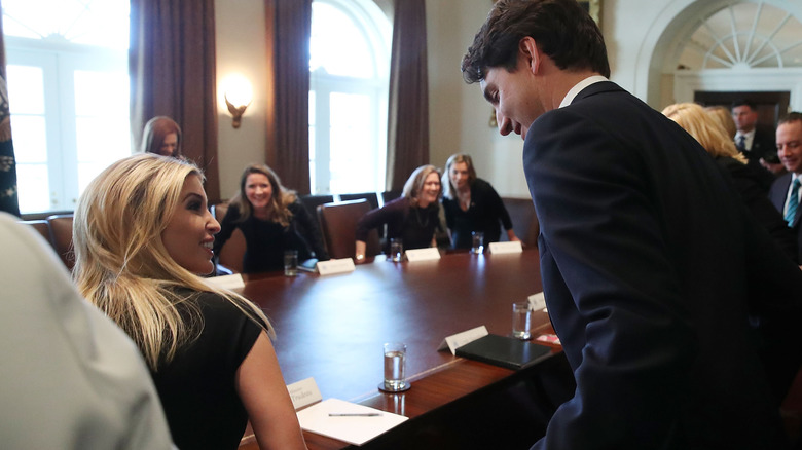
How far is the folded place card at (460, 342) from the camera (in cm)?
215.0
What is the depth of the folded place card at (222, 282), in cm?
298.0
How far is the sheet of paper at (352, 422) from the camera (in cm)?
154.3
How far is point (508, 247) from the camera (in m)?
4.188
